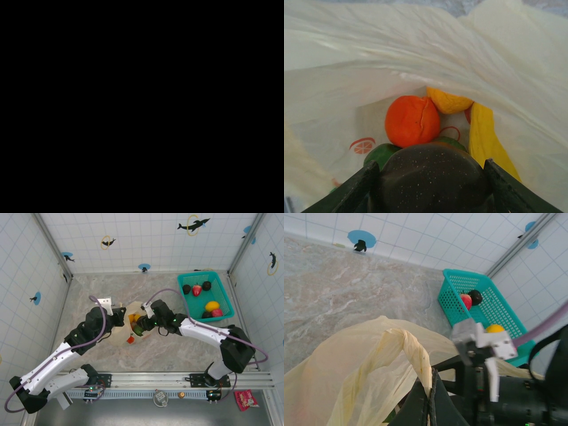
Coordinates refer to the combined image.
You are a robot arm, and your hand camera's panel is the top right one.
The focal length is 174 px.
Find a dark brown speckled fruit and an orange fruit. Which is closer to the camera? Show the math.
Dark brown speckled fruit: at (432, 175), depth ≈ 7.5 cm
Orange fruit: at (411, 120), depth ≈ 20.1 cm
Depths: 7.5 < 20.1
Closer: dark brown speckled fruit
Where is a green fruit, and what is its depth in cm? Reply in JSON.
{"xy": [379, 155], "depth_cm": 20.4}
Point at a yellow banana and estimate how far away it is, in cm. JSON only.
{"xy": [485, 137], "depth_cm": 20.0}
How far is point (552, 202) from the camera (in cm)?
18.8
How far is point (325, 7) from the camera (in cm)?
49.4
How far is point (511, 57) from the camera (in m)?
0.272
